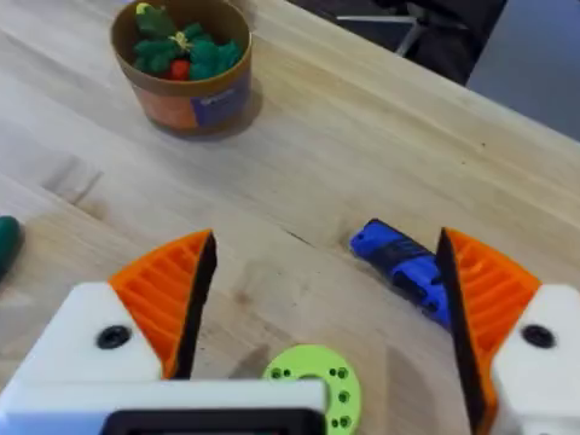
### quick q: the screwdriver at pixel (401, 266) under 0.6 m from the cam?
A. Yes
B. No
A

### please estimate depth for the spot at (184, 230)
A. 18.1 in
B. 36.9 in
A

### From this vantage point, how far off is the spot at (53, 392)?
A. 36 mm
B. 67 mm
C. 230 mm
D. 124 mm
D

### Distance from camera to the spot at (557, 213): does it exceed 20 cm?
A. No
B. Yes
B

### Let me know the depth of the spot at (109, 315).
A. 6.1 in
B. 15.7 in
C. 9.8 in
A

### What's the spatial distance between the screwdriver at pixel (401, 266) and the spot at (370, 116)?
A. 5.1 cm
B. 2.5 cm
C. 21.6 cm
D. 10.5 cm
C

